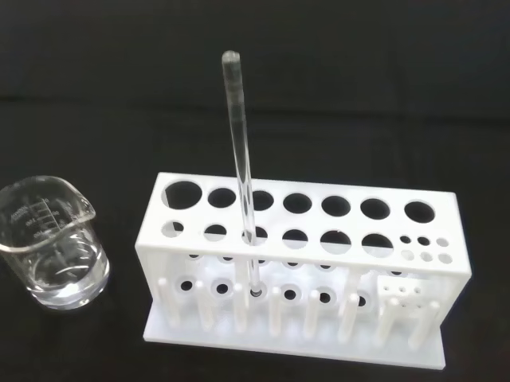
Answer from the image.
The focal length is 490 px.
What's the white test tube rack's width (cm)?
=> 13.1 centimetres
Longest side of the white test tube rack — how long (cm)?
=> 22.6 centimetres
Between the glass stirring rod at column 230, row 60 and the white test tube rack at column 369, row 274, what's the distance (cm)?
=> 25.5 centimetres
